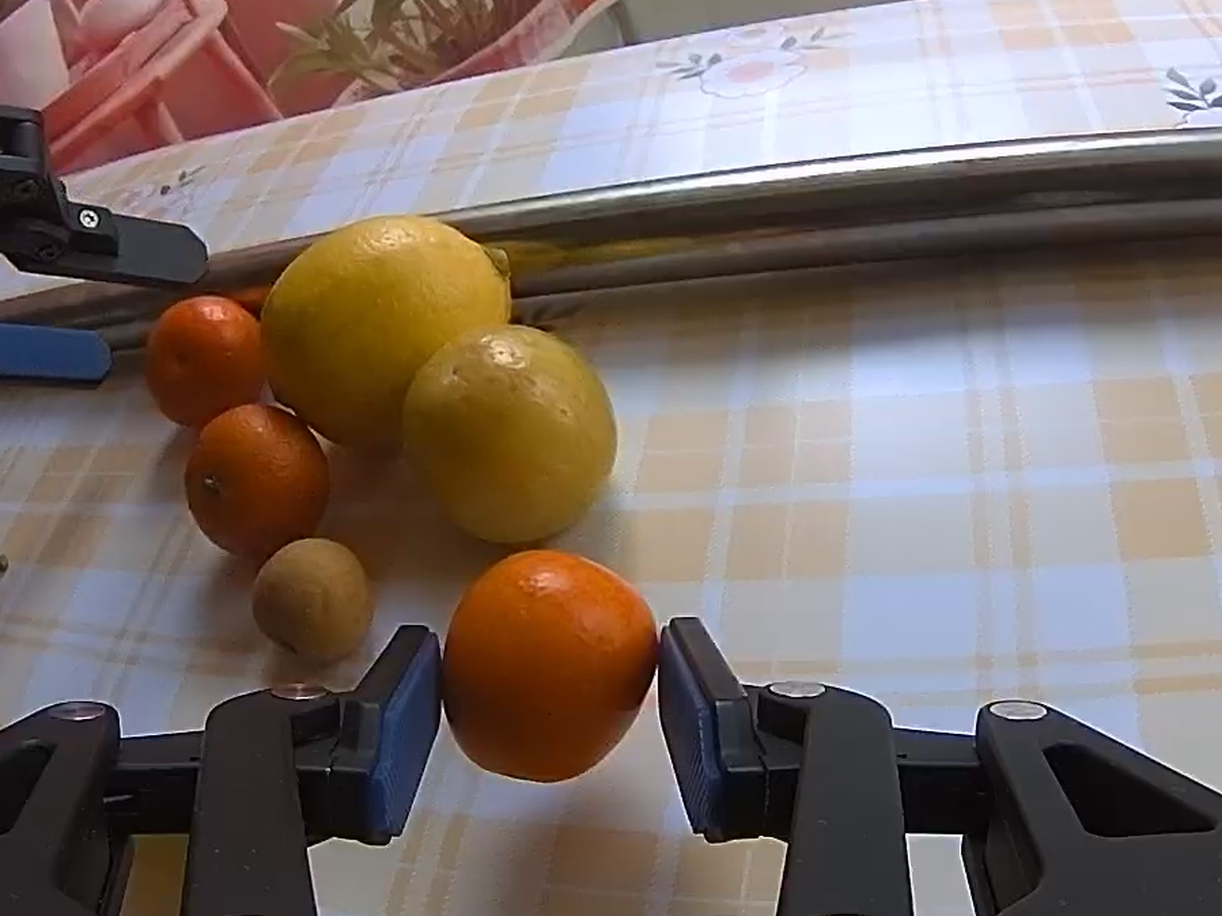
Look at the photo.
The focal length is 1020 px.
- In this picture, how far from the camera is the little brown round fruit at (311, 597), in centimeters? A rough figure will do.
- 21 centimeters
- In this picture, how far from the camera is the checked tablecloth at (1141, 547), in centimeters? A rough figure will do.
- 17 centimeters
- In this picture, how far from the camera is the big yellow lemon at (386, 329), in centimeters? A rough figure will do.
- 23 centimeters
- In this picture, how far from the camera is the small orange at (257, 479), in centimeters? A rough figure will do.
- 23 centimeters
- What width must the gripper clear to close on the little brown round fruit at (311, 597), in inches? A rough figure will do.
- 1 inch
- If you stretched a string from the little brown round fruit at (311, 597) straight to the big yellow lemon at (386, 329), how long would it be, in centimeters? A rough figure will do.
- 6 centimeters
